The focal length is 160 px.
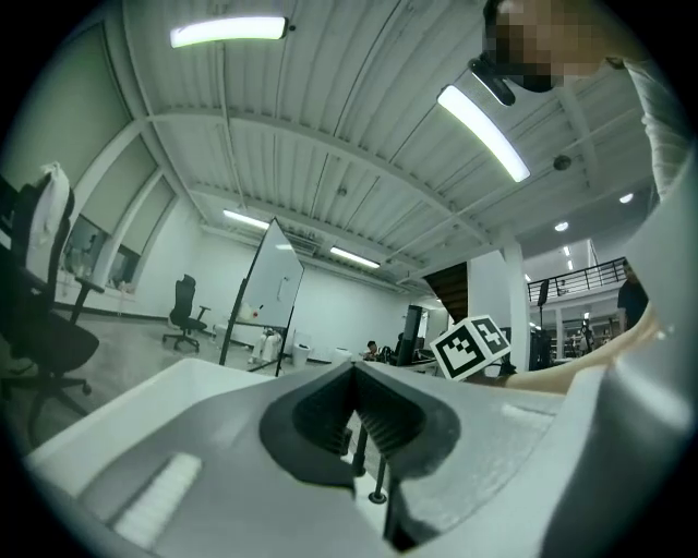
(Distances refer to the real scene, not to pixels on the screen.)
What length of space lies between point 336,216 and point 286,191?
0.975m

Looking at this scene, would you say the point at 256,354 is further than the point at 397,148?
Yes

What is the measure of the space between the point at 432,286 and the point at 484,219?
88.42 inches

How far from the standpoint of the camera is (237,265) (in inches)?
135.30

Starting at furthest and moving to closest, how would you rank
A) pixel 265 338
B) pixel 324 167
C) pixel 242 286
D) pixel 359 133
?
pixel 265 338, pixel 324 167, pixel 359 133, pixel 242 286

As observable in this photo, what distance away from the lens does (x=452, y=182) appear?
168.6 cm

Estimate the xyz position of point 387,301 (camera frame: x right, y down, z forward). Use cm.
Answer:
(108.3, 61.3, 475.5)

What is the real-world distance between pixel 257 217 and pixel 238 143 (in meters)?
1.672

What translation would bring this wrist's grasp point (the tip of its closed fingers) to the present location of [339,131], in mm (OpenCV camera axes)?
(-128, -1657, 1293)

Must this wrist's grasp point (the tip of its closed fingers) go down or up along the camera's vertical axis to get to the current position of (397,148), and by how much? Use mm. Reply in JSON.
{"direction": "up", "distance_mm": 1509}

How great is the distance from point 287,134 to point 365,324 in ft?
14.053

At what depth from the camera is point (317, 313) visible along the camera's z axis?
406.4 cm

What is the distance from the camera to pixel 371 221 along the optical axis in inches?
111.58

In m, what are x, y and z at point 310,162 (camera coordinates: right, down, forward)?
(-0.537, -1.561, 1.874)

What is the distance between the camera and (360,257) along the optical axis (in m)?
3.468

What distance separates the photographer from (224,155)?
174.6cm

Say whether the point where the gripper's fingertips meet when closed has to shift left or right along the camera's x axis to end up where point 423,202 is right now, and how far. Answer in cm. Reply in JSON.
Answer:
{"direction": "right", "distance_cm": 104.1}

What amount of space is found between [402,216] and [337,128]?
63.72 inches

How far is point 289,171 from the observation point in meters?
2.043

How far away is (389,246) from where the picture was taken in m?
3.497

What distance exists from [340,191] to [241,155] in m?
1.585

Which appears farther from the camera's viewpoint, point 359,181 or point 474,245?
point 474,245

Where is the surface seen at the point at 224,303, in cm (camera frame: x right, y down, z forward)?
(-285.6, 51.8, 316.0)

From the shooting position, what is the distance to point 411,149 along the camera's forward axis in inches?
57.49

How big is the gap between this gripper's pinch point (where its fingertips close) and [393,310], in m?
4.842

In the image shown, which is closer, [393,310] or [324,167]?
[324,167]

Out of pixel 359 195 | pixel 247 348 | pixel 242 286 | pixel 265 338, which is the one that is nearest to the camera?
pixel 242 286
